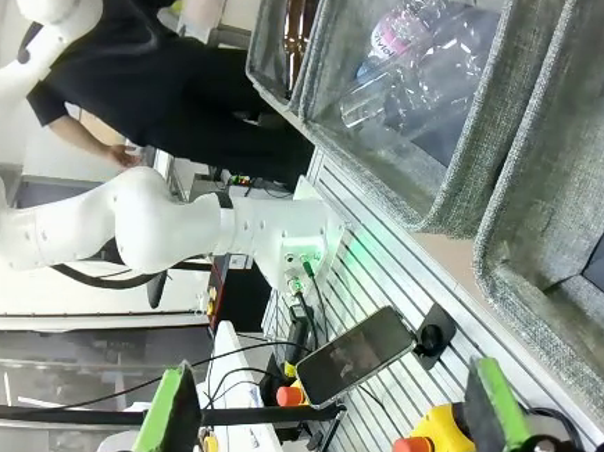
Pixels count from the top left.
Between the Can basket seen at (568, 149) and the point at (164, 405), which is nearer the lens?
the point at (164, 405)
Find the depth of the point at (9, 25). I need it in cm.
about 404.0 centimeters
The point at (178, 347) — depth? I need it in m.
about 3.999 meters
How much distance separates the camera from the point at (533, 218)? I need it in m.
about 0.332 meters
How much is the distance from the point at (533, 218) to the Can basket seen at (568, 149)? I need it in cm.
about 5.6 centimeters
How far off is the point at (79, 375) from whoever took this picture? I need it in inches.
about 136.9 inches
